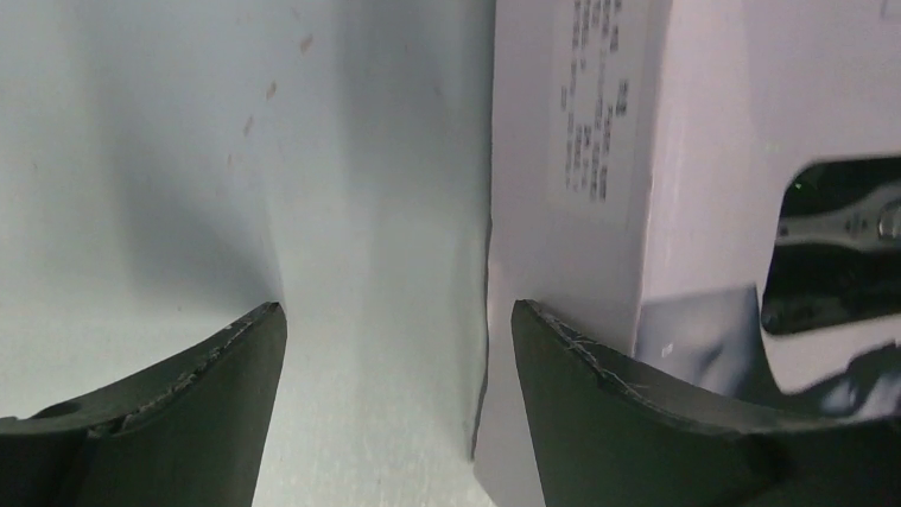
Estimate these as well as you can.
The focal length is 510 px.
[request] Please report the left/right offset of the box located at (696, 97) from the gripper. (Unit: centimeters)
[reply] 5.8 centimetres right.
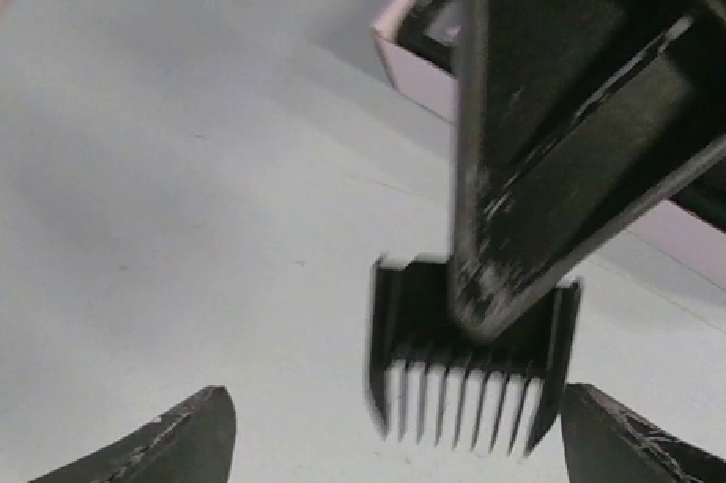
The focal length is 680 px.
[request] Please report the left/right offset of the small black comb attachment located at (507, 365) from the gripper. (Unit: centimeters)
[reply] 2.7 centimetres right.
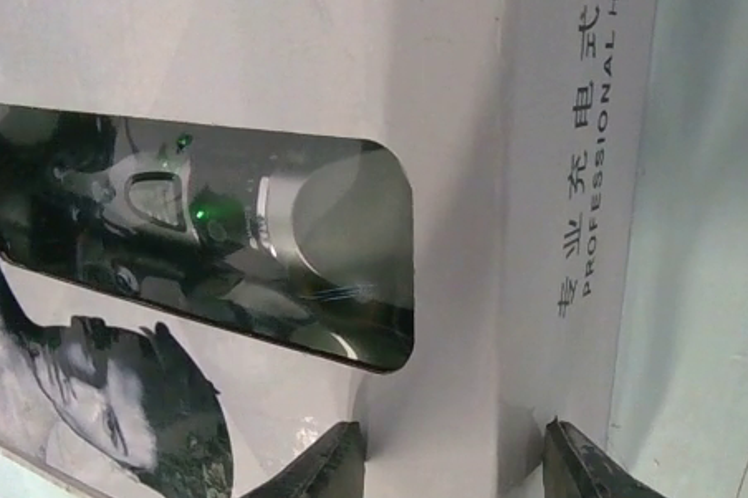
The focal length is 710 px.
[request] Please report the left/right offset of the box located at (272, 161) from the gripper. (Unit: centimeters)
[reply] 3.6 centimetres left.
